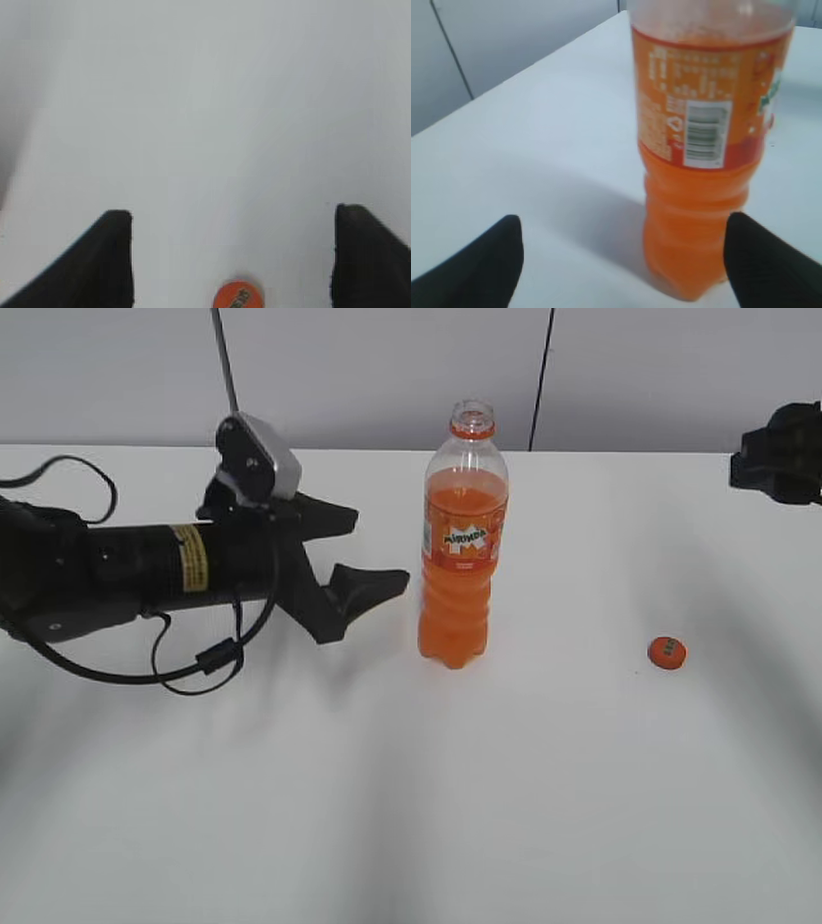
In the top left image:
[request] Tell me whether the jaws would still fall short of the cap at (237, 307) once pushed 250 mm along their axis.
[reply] Nope
